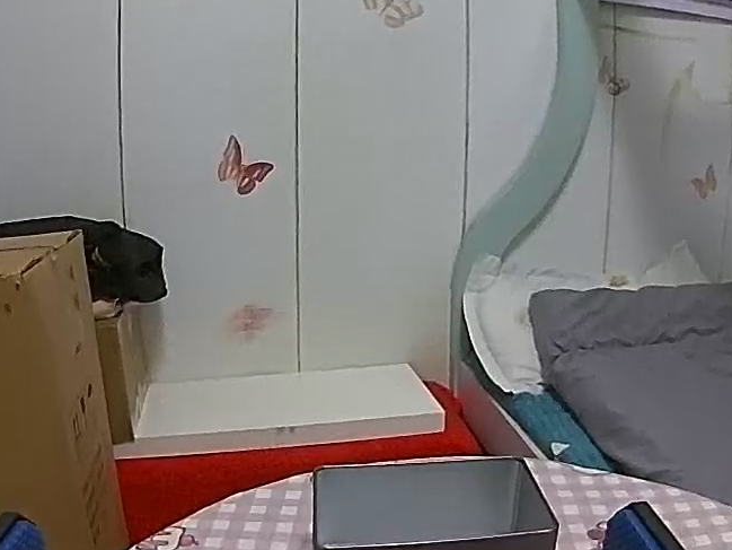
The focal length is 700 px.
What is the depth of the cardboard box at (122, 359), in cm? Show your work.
Physical span ≈ 25.9 cm
Endpoints: (116, 306), (133, 438)
Span in the image = √((133 − 116)² + (438 − 306)²) = 133 px
Depth = focal length × physical span ÷ span in the image = 700 × 25.9 ÷ 133 = 136.3 cm
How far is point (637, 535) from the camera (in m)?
0.097
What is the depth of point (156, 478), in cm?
128.7
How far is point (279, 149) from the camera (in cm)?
151.4
